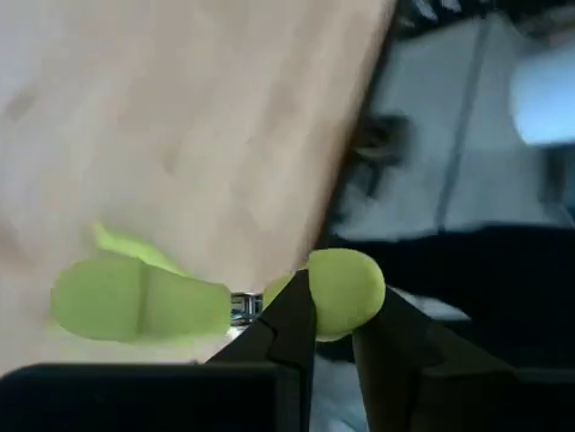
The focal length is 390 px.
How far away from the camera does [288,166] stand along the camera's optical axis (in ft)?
1.094

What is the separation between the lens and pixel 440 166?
81.43 inches

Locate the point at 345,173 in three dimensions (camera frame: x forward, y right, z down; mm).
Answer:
(385, 58, -42)

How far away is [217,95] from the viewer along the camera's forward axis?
28.7 cm

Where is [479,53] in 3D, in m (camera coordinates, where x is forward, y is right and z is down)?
(2.400, 1.202, -1.015)

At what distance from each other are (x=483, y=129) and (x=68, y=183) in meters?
2.672

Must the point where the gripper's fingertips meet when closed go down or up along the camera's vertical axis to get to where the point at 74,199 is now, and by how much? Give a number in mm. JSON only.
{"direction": "up", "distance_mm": 29}

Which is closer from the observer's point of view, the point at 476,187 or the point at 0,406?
the point at 0,406

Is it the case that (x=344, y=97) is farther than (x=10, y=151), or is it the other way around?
(x=344, y=97)

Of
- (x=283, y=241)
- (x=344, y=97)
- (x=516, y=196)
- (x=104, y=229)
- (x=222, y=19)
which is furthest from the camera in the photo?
(x=516, y=196)

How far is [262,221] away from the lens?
31.5cm

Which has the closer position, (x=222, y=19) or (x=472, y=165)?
(x=222, y=19)

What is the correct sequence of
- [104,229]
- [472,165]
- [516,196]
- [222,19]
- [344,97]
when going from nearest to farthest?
[104,229]
[222,19]
[344,97]
[472,165]
[516,196]

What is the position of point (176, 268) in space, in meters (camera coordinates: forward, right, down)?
(0.265, -0.076, 0.036)

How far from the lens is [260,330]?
0.227 feet

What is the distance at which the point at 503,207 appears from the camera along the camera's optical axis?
8.720 ft

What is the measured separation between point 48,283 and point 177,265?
0.252 ft

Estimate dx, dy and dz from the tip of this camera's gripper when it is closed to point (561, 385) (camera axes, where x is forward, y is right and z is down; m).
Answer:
(-0.075, 0.013, -0.005)

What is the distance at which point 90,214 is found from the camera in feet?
0.750

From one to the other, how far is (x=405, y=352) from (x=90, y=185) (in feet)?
0.714

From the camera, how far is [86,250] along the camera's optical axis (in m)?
0.227

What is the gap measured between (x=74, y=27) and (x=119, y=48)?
0.025 metres

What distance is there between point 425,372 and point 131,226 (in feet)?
0.732

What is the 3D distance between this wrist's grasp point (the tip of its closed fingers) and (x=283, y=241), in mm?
221

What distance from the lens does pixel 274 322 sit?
0.238ft

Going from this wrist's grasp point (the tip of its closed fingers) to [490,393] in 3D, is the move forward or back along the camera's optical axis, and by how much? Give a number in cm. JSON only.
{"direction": "back", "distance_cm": 6.9}

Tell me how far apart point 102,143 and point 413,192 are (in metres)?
1.792
